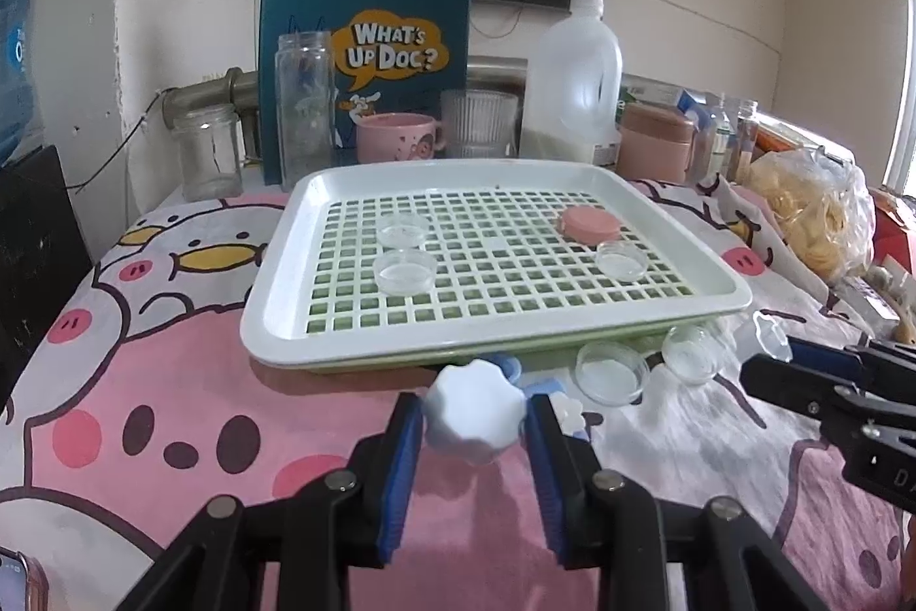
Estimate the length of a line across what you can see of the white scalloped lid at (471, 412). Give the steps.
Physical span ≈ 2.9 cm
Opposite edges: (436, 377), (507, 448)
Span in the image = √((507 − 436)² + (448 − 377)²) = 100 px
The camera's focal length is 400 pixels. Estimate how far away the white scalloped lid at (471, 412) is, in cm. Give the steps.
Depth = focal length × physical span ÷ span in the image = 400 × 2.9 ÷ 100 = 11.6 cm
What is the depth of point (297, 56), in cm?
32.1
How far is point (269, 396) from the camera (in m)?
0.181
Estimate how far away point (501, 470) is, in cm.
16.2
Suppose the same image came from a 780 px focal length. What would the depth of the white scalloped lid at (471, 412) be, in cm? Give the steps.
Depth = focal length × physical span ÷ span in the image = 780 × 2.9 ÷ 100 = 22.6 cm
